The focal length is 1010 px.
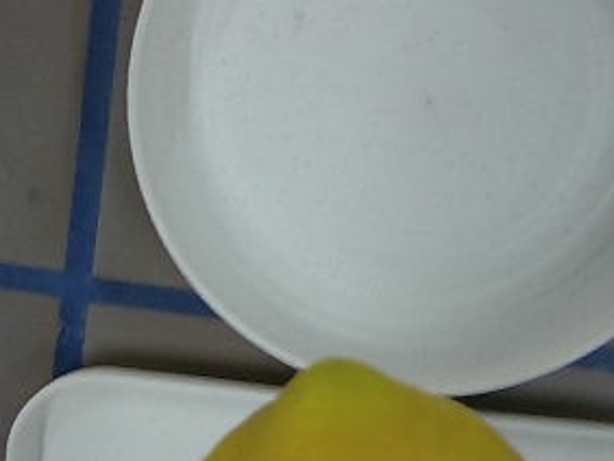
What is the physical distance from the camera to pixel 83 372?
359mm

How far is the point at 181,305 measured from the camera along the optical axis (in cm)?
36.3

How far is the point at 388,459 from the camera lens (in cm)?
13.4

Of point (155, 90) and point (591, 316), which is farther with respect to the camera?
point (591, 316)

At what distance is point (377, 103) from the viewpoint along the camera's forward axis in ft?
1.121

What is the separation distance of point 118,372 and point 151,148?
0.285 feet

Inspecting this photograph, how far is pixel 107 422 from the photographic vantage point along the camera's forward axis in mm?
372

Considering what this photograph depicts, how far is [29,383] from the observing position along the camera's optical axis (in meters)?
0.369

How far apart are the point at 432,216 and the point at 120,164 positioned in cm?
11.0

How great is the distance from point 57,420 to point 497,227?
17.4 cm

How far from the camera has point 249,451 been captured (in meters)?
0.140

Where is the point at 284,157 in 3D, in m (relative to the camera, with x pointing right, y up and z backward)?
(-0.008, 0.025, -0.345)

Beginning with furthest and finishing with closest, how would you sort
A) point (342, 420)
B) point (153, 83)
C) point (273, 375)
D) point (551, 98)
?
point (273, 375) → point (551, 98) → point (153, 83) → point (342, 420)

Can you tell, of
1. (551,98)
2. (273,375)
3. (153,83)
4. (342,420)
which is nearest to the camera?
(342,420)

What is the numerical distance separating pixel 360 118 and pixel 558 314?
9.8 cm

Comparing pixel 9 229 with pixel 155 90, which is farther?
pixel 9 229

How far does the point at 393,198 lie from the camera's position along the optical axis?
1.152ft

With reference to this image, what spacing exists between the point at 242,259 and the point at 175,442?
0.079 metres

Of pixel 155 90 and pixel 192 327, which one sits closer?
pixel 155 90

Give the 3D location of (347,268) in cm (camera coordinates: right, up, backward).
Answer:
(1.4, -1.3, -35.7)

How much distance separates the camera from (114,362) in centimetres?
36.8

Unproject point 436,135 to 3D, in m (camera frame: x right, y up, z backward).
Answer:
(0.044, 0.033, -0.346)

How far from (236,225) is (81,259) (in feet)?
0.189
